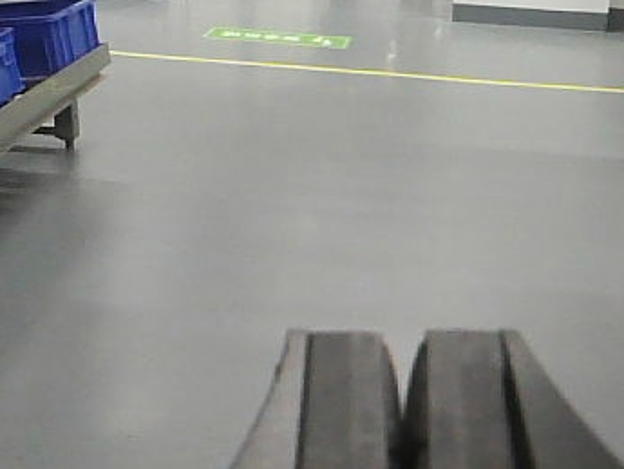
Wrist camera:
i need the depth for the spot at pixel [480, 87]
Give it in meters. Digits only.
3.77
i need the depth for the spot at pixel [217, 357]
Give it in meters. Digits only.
1.87
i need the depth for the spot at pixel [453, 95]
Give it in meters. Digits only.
3.65
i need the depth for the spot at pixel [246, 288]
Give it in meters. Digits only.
2.12
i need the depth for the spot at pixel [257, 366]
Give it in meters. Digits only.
1.83
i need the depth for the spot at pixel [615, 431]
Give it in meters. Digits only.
1.64
